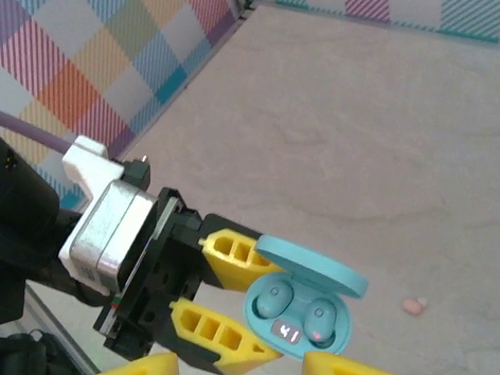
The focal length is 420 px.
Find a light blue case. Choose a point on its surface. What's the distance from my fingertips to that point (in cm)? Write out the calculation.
Where the fingertips would meet: pixel (239, 374), depth ≈ 9.3 cm
Light blue case: pixel (316, 277), depth ≈ 20.0 cm
Ahead = object depth - fingertip depth = 20.0 - 9.3 = 10.7 cm
Right of the fingertips ≈ 3.9 cm
Down from the fingertips ≈ -0.6 cm
Total distance = sqrt(ahead^2 + right^2 + down^2) = sqrt(10.7^2 + 3.9^2 + (-0.6)^2) = 11.4 cm
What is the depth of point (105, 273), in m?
0.181
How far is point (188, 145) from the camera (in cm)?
73.4
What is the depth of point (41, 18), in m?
0.646
